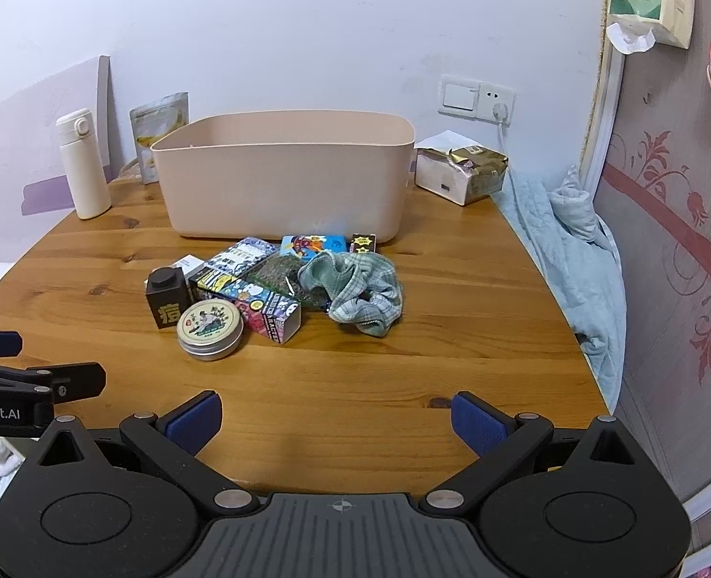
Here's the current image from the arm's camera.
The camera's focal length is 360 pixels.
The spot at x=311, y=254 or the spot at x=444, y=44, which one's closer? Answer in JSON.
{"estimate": "spot at x=311, y=254"}

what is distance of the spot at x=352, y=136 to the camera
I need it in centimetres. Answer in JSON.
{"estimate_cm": 49.9}

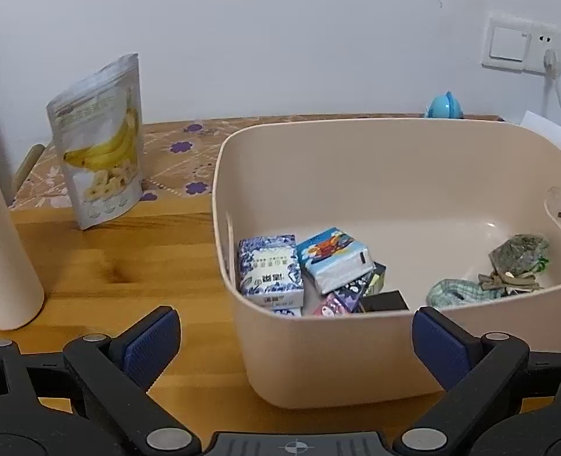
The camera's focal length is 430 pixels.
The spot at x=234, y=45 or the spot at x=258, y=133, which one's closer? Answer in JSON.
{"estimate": "spot at x=258, y=133"}

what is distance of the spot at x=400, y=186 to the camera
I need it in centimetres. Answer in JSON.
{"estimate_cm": 39.4}

